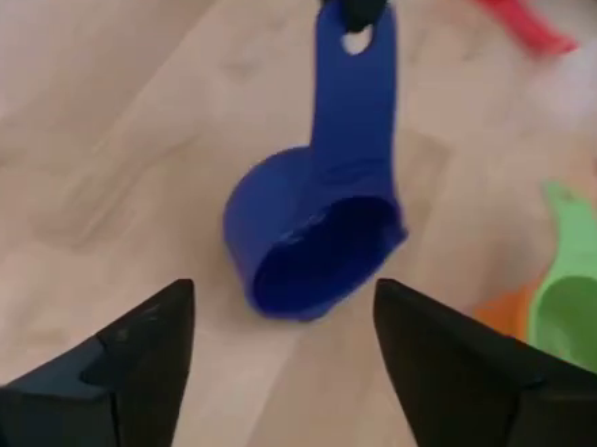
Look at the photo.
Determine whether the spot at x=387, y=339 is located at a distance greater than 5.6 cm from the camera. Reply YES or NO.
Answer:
YES
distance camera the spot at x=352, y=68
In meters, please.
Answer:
Around 0.137 m
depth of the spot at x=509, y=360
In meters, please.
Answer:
Around 0.069 m
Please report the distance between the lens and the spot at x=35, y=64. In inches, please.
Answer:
Around 9.0 in
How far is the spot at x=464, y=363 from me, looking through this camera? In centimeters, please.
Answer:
Around 7.4 cm
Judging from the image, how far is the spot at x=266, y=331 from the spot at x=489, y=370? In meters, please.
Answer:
Around 0.161 m
